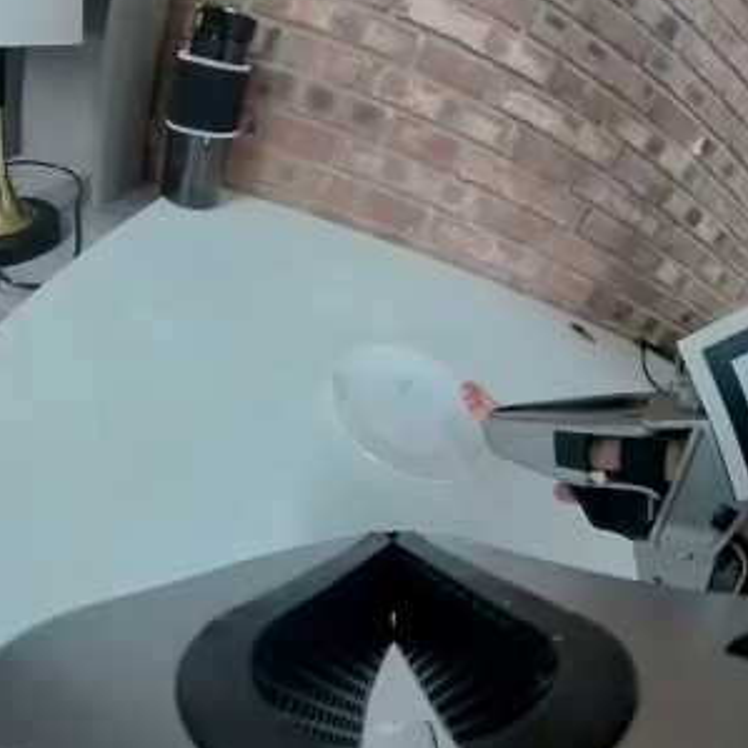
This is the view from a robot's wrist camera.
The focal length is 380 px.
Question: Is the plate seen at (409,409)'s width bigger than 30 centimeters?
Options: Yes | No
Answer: No

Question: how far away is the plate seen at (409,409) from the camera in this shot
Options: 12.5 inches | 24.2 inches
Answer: 12.5 inches

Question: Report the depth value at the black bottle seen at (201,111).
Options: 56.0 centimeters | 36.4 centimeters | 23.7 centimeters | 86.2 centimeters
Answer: 36.4 centimeters

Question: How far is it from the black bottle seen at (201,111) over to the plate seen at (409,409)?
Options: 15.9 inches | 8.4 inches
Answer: 15.9 inches

